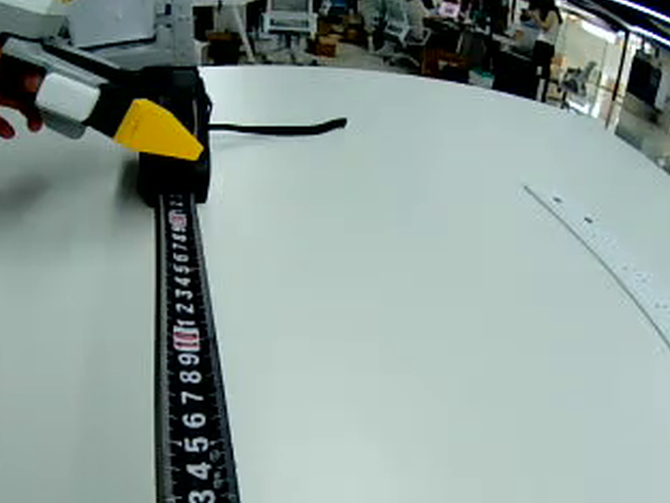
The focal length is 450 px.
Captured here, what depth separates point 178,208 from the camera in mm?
255

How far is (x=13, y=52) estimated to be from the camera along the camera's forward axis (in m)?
0.193

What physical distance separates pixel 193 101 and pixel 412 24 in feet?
16.545

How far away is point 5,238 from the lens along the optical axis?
232 millimetres

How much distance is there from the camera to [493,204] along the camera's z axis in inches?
13.79

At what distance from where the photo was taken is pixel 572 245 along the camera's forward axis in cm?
32.5

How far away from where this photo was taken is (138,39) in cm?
115.3

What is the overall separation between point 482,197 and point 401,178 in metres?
0.068

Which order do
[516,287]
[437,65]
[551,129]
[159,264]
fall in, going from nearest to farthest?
1. [159,264]
2. [516,287]
3. [551,129]
4. [437,65]

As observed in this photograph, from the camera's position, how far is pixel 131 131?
23.0 centimetres

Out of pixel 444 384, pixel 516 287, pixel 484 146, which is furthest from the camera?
pixel 484 146

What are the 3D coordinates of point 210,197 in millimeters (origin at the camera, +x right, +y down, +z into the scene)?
(-80, -37, 290)

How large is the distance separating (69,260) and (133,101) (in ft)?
0.318

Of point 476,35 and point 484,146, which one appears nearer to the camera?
point 484,146

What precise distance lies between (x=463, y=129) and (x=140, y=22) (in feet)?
3.441

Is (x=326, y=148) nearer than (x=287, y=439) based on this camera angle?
No

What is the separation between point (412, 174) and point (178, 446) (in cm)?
29.4

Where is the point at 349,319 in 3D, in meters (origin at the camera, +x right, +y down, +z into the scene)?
(0.007, 0.031, 0.208)

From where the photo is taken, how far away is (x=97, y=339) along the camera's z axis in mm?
174

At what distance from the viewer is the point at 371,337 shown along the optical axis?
20.1cm

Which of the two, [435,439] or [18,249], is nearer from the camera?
[435,439]

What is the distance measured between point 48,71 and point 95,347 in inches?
6.35

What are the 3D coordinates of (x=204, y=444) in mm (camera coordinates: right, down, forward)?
(-40, 61, 130)
